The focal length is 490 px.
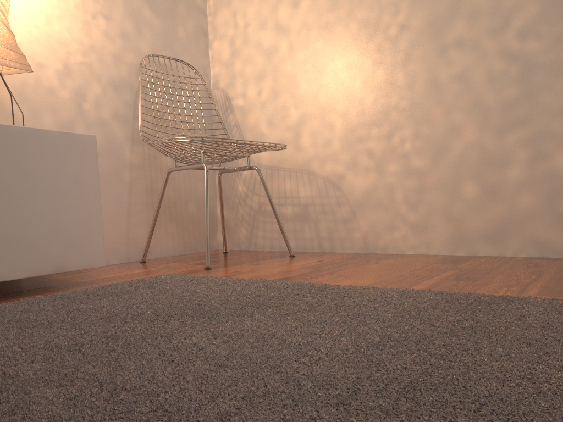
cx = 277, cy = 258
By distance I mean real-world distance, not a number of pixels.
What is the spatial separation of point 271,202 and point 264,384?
5.08 ft

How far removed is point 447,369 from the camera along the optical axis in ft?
1.82

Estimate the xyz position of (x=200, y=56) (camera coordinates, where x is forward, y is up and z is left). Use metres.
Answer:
(2.42, 1.01, 0.38)

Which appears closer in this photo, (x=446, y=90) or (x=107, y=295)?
(x=107, y=295)

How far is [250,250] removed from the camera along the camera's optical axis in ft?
8.07

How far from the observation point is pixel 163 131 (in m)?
2.06

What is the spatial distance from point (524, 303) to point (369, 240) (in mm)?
1239

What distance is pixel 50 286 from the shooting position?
57.1 inches

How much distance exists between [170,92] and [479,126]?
1.29 m

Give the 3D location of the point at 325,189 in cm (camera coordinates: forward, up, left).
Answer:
(218, 31, -21)

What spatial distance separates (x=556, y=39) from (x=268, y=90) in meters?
1.19

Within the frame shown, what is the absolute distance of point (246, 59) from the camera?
2347mm

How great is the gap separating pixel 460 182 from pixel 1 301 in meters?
1.58

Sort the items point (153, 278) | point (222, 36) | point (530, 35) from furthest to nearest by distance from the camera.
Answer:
point (222, 36), point (530, 35), point (153, 278)

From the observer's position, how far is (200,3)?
241 centimetres

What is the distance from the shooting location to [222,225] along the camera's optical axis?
7.55 ft

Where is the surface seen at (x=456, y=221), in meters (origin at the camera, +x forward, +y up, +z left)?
(1.88, 0.14, -0.69)

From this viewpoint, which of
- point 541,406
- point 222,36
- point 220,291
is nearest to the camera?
point 541,406

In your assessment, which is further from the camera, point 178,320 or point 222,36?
point 222,36

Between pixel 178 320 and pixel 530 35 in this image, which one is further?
pixel 530 35

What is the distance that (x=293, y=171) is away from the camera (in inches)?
89.1

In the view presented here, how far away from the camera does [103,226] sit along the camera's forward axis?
1.98 meters

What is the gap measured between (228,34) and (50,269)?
63.2 inches
